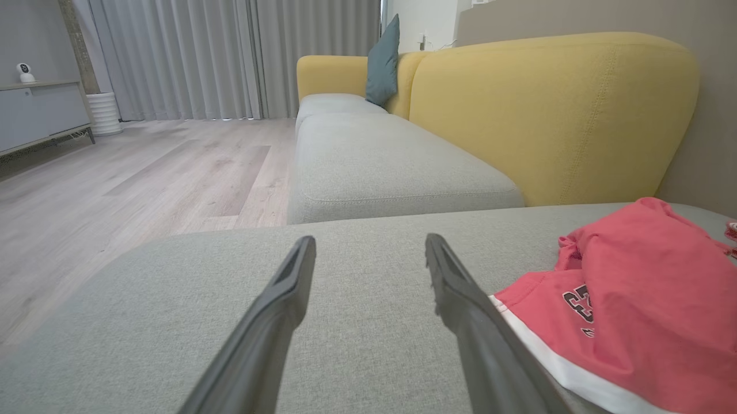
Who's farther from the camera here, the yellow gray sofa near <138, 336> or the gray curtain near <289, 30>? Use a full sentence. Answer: Ranking the yellow gray sofa near <138, 336> and the gray curtain near <289, 30> by depth, the farther comes out as the gray curtain.
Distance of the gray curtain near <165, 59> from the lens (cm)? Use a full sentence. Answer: In this image, the depth of the gray curtain near <165, 59> is roughly 296.5 cm.
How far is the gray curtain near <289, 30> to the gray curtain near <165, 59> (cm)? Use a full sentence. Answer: As the crow flies, the gray curtain near <289, 30> to the gray curtain near <165, 59> is 138.6 cm.
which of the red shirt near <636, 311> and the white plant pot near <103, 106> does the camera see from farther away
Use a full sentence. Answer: Comparing the white plant pot near <103, 106> and the red shirt near <636, 311>, the more distant object is the white plant pot.
